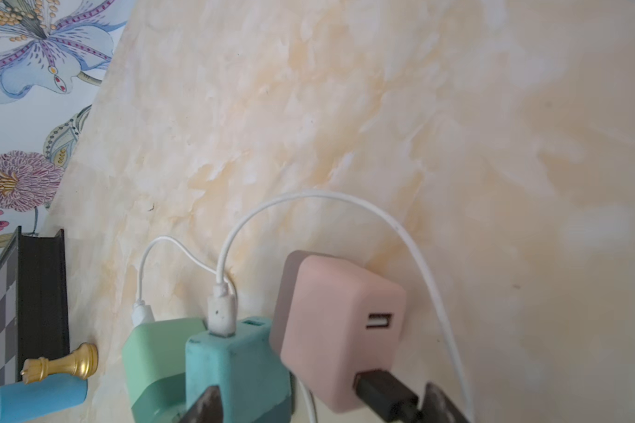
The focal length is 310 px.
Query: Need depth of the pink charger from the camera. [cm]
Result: 9.7
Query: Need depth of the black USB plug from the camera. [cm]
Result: 8.9
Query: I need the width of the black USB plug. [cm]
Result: 1.1
